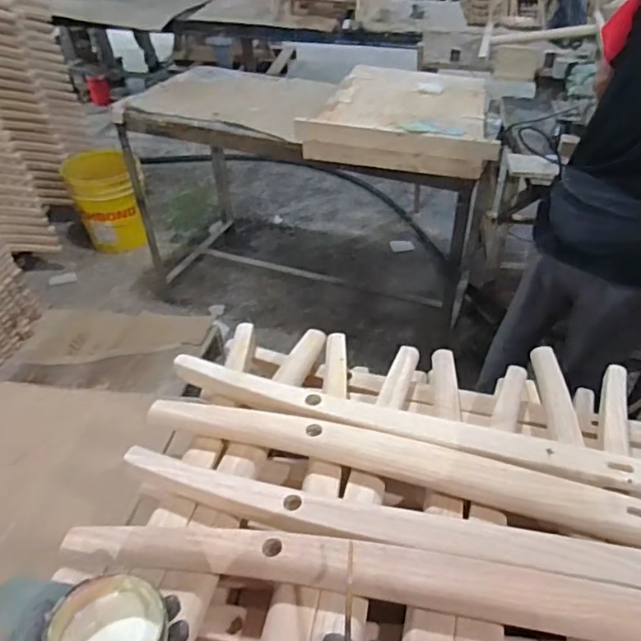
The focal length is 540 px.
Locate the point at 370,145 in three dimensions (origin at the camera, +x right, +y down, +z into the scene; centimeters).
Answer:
(15.5, -51.2, 160.4)

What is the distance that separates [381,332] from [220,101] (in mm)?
1059

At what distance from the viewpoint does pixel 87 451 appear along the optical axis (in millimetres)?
806

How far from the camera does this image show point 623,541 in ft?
1.658

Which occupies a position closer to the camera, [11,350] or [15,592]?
[15,592]

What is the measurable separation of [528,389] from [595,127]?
0.704 metres

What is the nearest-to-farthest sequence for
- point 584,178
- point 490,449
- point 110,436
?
point 490,449 < point 110,436 < point 584,178

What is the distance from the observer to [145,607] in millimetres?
446

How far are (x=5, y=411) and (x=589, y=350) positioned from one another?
1.241 metres

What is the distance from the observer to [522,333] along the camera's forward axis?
1.447m

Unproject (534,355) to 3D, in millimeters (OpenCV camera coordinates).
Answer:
(318, 51, 763)

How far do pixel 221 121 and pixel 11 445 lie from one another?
1.439 metres

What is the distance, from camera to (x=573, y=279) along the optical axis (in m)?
1.237

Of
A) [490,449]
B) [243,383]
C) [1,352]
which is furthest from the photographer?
[1,352]

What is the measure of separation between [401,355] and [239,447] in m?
0.254

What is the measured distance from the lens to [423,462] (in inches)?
22.31

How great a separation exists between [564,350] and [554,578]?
1.018m

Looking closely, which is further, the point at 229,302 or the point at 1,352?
the point at 229,302

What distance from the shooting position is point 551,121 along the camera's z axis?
209.0cm

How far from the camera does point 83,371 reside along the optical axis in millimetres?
2002

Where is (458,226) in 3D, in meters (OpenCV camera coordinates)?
(0.446, -0.298, 1.693)

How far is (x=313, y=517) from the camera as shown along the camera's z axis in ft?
1.721

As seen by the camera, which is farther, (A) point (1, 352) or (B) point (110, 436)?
(A) point (1, 352)
